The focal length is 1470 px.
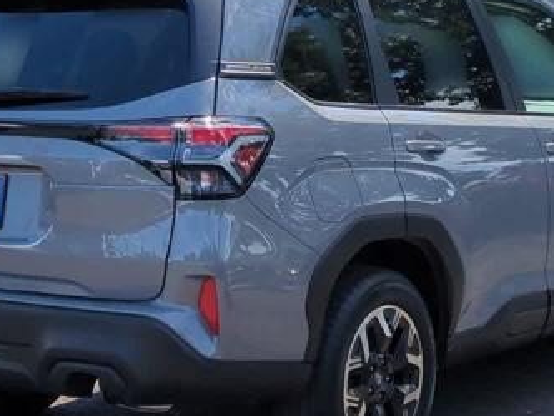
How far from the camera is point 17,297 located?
467 centimetres

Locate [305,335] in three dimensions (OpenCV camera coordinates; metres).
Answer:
(0.09, 0.41, 4.80)

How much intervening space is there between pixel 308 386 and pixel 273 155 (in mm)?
809

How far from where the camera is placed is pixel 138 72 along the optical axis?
4690 mm

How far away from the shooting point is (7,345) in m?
4.64

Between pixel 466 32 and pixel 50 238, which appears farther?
pixel 466 32

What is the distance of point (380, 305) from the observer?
5.13 meters

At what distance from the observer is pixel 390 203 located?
5.10 metres

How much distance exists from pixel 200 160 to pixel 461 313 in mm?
1525

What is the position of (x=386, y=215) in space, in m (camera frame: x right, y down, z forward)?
(0.38, 0.03, 5.08)

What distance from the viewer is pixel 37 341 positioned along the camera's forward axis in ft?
15.0

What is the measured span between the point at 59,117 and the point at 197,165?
50 cm

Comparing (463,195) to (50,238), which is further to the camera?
(463,195)

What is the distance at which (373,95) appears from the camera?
17.2ft

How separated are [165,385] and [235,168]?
70 centimetres

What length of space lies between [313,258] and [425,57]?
120 centimetres

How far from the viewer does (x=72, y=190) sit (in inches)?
181

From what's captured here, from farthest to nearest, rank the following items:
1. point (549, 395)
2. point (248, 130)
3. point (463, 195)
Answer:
1. point (549, 395)
2. point (463, 195)
3. point (248, 130)

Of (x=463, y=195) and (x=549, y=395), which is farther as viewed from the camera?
(x=549, y=395)

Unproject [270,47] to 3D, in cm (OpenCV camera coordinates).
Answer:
(-2, -52, 482)

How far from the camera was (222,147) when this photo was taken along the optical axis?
452 cm

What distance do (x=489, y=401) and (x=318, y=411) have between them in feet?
5.54

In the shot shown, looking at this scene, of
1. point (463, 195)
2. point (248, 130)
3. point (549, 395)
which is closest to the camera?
point (248, 130)
